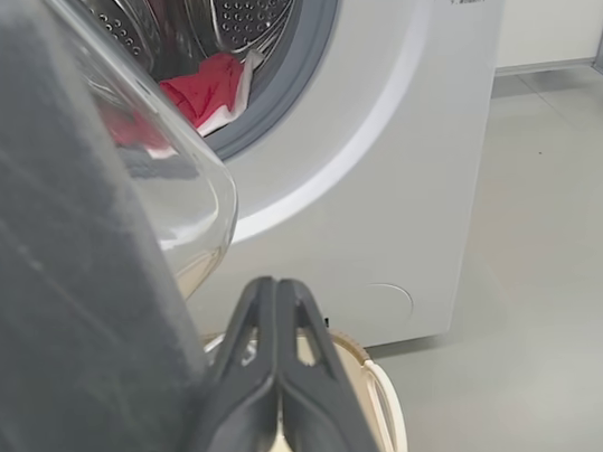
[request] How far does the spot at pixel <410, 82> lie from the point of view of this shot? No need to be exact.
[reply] 45 centimetres
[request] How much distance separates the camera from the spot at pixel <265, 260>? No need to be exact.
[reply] 53 centimetres
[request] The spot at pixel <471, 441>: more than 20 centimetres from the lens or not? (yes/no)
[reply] Yes
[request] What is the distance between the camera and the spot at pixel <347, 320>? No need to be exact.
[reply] 61 centimetres
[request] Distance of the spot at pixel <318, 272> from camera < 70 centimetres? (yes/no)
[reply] Yes
